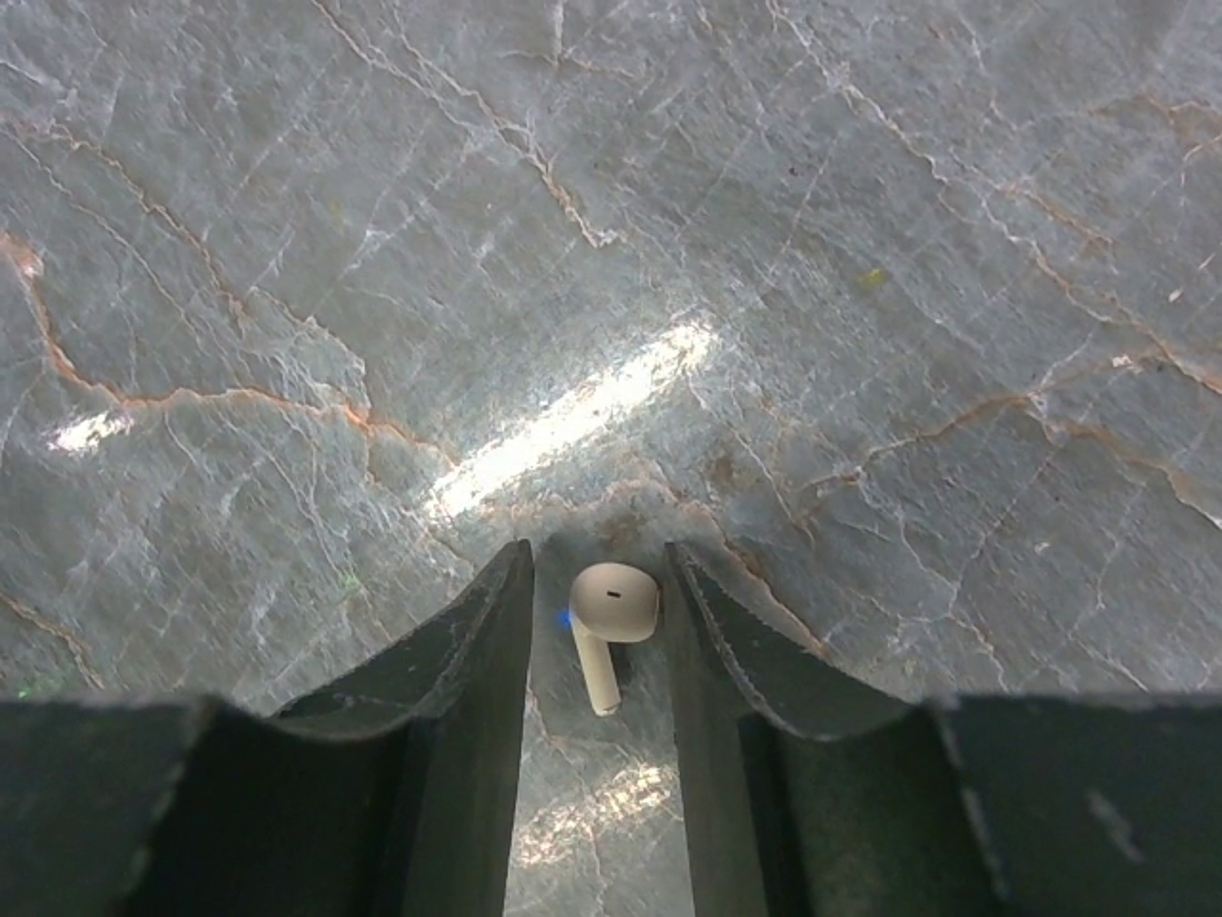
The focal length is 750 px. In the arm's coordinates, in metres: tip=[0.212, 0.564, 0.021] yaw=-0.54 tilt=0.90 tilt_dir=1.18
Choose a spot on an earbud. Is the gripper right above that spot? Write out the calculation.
Earbud: at (613, 600)
Where the gripper would land: (597, 564)
Error right in the picture ≈ 0.004 m
Error up in the picture ≈ -0.007 m
Picture right, in the arm's axes = (cos(yaw), sin(yaw)) = (cos(-0.54), sin(-0.54)) = (0.858, -0.514)
Picture up, in the arm's axes = (-sin(yaw), cos(yaw)) = (0.514, 0.858)
Move = error right * picture right + error up * picture up = 0.004 * (0.858, -0.514) + (-0.007) * (0.514, 0.858) = (0.000, -0.008) m
New position = tip + move = (0.212, 0.564) + (0.000, -0.008) = (0.212, 0.556) m
Length of the move = sqrt(0.000^2 + (-0.008)^2) = 0.008 m
Lined up (within 0.02 m)? 0.008 < 0.02, so yes
